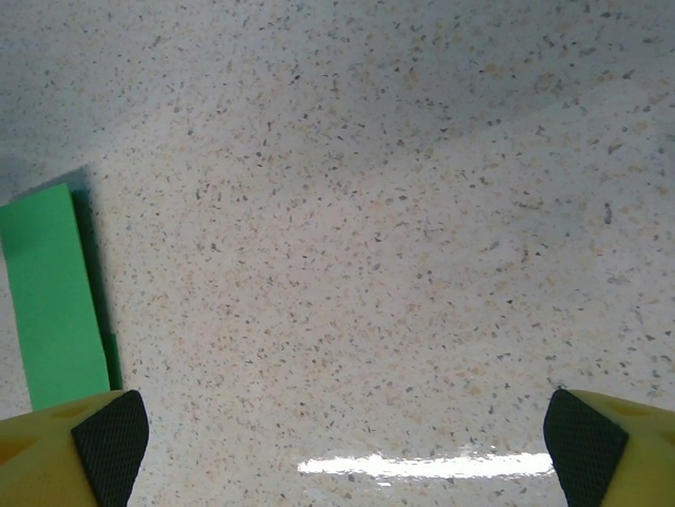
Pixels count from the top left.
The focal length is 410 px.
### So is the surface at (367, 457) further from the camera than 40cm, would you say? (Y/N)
N

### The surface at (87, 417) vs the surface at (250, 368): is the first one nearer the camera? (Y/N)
Y

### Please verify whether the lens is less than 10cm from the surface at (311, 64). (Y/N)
N

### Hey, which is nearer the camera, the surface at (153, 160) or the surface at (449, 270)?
surface at (449, 270)

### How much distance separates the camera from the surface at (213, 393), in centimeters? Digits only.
24.5

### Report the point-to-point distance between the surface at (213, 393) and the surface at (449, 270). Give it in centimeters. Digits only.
15.8

